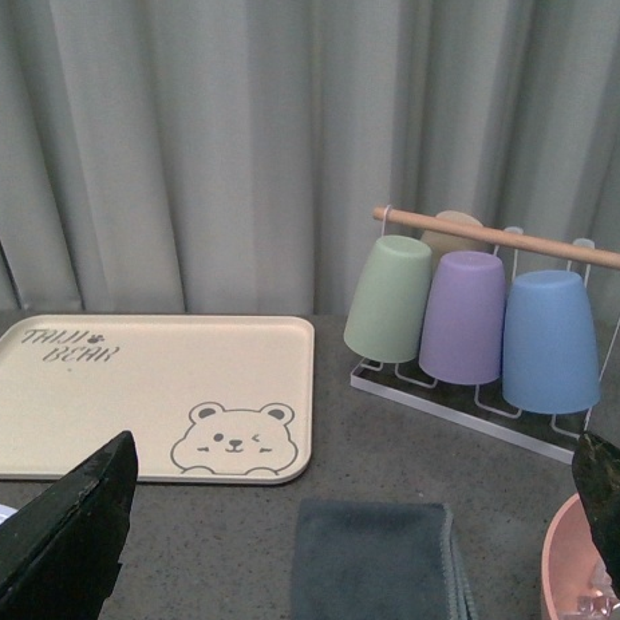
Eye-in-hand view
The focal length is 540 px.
> quick one: wrist camera frame, up or down for the fingers to point at the grey cloth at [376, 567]
a) down
b) up
a
> For the grey cloth, what's the left/right correction for the gripper?
a) right by 2 inches
b) left by 2 inches
a
> How far forward along the approach axis does the grey cloth sit relative to the gripper's fingertips?
a) 12 inches
b) 6 inches
c) 4 inches
b
